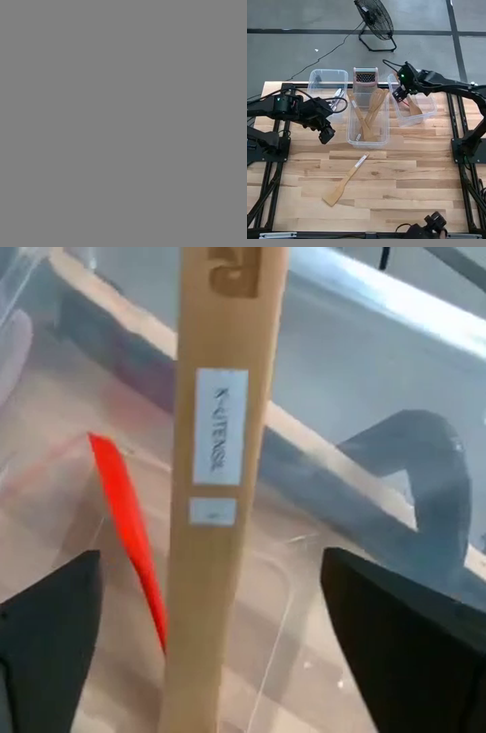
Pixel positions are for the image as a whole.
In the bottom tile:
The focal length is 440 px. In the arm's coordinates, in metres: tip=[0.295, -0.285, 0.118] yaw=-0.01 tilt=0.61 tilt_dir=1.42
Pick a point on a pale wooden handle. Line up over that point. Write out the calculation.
Pale wooden handle: at (213, 449)
Where the gripper would land: (219, 564)
Error right in the picture ~ -0.004 m
Error up in the picture ~ 0.024 m
Picture right, in the arm's axes = (cos(yaw), sin(yaw)) = (cos(-0.01), sin(-0.01)) = (1.000, -0.010)
Picture up, in the arm's axes = (-sin(yaw), cos(yaw)) = (0.010, 1.000)
Move = error right * picture right + error up * picture up = -0.004 * (1.000, -0.010) + 0.024 * (0.010, 1.000) = (-0.004, 0.024) m
New position = tip + move = (0.295, -0.285) + (-0.004, 0.024) = (0.291, -0.261) m
Length of the move = sqrt((-0.004)**2 + 0.024**2) = 0.024 m
Lined up before the move (within 0.02 m)? 0.024 >= 0.02, so no
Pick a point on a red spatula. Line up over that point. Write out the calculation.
Red spatula: at (131, 536)
Where the gripper would land: (219, 564)
Error right in the picture ~ -0.023 m
Error up in the picture ~ 0.020 m
Picture right, in the arm's axes = (cos(yaw), sin(yaw)) = (cos(-0.01), sin(-0.01)) = (1.000, -0.010)
Picture up, in the arm's axes = (-sin(yaw), cos(yaw)) = (0.010, 1.000)
Move = error right * picture right + error up * picture up = -0.023 * (1.000, -0.010) + 0.020 * (0.010, 1.000) = (-0.023, 0.020) m
New position = tip + move = (0.295, -0.285) + (-0.023, 0.020) = (0.272, -0.265) m
Length of the move = sqrt((-0.023)**2 + 0.020**2) = 0.030 m
Lined up before the move (within 0.02 m)? 0.030 >= 0.02, so no
